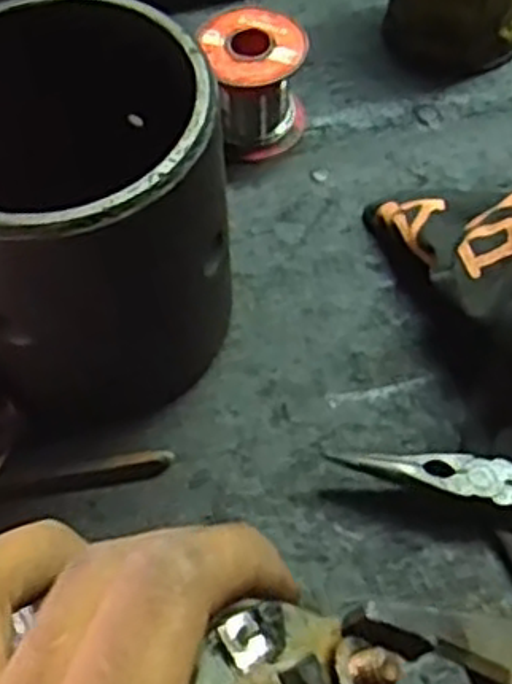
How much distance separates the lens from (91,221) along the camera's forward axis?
0.28 m

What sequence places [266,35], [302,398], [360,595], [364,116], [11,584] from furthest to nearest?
1. [364,116]
2. [266,35]
3. [302,398]
4. [360,595]
5. [11,584]

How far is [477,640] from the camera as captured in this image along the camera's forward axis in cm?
20.8

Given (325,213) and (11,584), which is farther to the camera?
(325,213)

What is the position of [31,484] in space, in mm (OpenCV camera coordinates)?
(-88, 54, 372)

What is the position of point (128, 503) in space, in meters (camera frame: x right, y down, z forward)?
(-0.050, 0.061, 0.371)

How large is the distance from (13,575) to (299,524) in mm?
154

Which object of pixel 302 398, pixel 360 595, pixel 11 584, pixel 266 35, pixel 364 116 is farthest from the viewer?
pixel 364 116

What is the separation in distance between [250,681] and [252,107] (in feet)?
1.08

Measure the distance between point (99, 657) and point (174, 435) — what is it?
20.0cm

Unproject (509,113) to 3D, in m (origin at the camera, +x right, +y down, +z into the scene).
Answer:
(0.131, -0.119, 0.484)

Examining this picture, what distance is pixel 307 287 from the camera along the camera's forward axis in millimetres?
424

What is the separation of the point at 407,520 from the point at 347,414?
1.90 inches

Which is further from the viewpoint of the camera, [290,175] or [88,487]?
[290,175]

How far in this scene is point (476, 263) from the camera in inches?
14.62

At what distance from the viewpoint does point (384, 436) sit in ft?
1.25

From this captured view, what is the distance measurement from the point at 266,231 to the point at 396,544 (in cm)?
15.5

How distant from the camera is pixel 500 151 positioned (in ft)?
1.52

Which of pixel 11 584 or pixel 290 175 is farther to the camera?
pixel 290 175

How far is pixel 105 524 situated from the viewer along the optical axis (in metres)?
0.37

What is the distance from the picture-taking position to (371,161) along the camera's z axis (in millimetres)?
462

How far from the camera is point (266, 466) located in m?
0.38

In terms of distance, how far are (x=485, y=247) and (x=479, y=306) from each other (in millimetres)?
27
